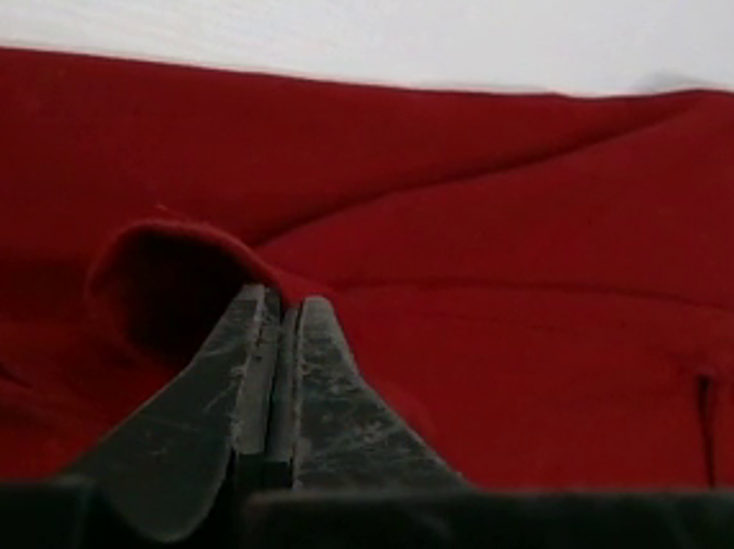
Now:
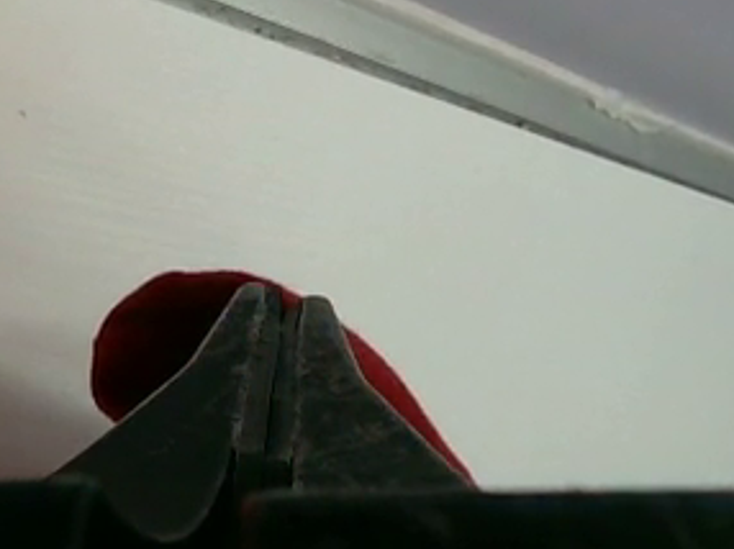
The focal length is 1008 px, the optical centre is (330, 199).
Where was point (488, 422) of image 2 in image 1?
out of view
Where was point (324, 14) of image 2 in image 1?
out of view
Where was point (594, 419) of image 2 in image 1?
out of view
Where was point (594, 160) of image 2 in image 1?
out of view
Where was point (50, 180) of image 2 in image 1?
out of view
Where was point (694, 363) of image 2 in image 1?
out of view
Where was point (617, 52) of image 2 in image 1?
out of view
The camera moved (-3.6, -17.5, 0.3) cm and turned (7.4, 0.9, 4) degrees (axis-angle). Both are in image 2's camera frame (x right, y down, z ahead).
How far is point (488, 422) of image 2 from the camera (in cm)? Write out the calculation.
Same point in image 1: out of view, so can't triangulate
Depth by eye ≈ 38.4 cm
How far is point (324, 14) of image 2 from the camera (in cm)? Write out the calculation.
Same point in image 1: out of view, so can't triangulate
Depth by eye ≈ 37.9 cm
